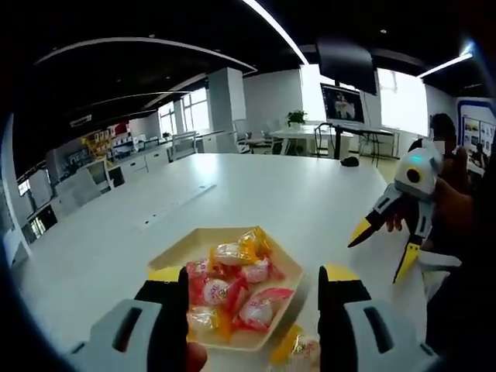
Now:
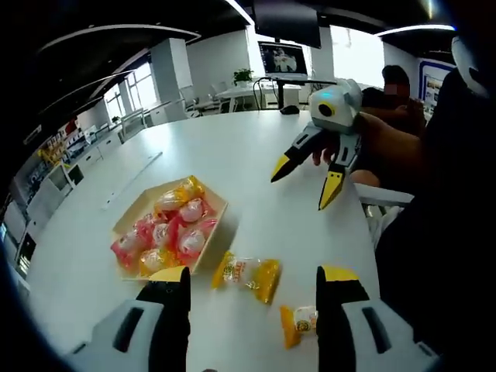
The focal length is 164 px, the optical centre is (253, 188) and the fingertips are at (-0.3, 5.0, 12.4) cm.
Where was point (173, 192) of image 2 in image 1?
[237, 245]
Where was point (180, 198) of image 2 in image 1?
[246, 254]
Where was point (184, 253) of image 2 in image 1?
[247, 324]
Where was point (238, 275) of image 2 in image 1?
[308, 354]
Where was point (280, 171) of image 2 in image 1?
[358, 237]
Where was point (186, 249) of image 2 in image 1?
[251, 321]
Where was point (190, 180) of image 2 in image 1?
[256, 233]
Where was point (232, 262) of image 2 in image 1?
[302, 339]
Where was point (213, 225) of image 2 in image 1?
[286, 298]
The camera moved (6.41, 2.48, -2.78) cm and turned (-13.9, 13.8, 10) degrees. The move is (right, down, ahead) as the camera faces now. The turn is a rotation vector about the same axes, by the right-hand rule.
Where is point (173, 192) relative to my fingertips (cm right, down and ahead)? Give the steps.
In image 1: (237, 245)
Lens distortion: too large to triangulate
Estimated depth: about 23.2 cm
Right of the camera: about -12.4 cm
Down from the camera: about 0.6 cm
Offset = (right, down, depth) - fingertips = (-12.4, 0.6, 23.2) - (-0.3, 5.0, 12.4) = (-12.1, -4.4, 10.8) cm
Between the fingers? no
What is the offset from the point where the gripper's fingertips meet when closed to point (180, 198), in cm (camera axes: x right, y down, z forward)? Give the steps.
In image 1: (246, 254)
Lens distortion: too large to triangulate
Estimated depth: about 22.6 cm
Right of the camera: about -10.8 cm
Down from the camera: about 1.3 cm
Offset = (right, down, depth) - fingertips = (-10.8, 1.3, 22.6) - (-0.3, 5.0, 12.4) = (-10.5, -3.7, 10.2) cm
Between the fingers? no
